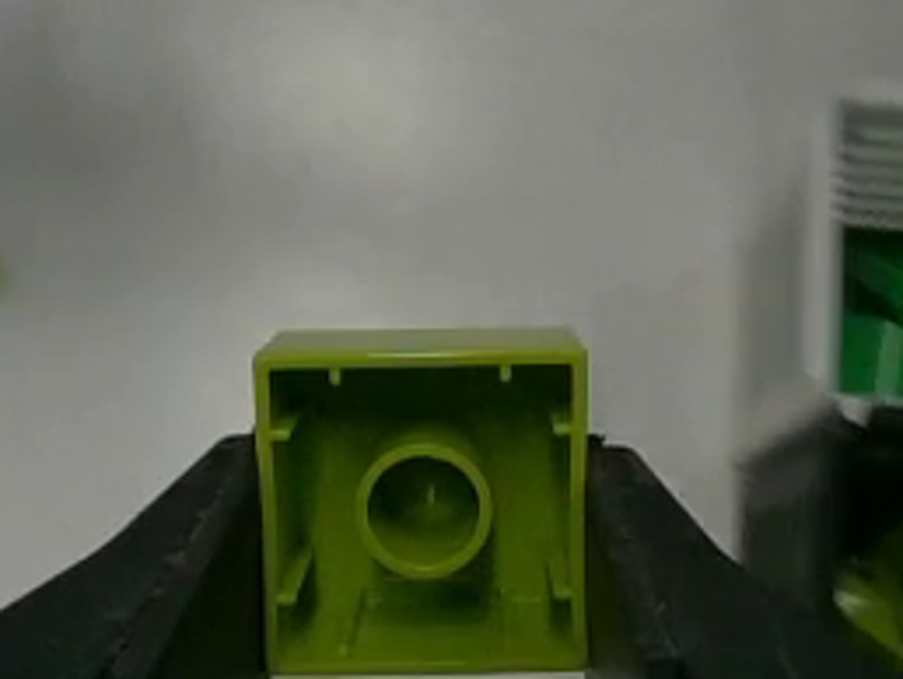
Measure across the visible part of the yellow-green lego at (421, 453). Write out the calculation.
Actual size ≈ 3.4 cm
Edges: (421, 334), (421, 673)
Apparent size = 673 - 334 = 339 px
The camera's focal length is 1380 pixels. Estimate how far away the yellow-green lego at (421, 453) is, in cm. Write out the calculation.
Distance = focal length * actual size / apparent size = 1380 * 3.4 / 339 = 13.8 cm
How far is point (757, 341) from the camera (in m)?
0.40
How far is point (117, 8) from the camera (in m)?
0.43
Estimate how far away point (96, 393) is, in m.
0.40
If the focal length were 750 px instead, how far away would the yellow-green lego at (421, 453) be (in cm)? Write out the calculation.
Distance = focal length * actual size / apparent size = 750 * 3.4 / 339 = 7.5 cm
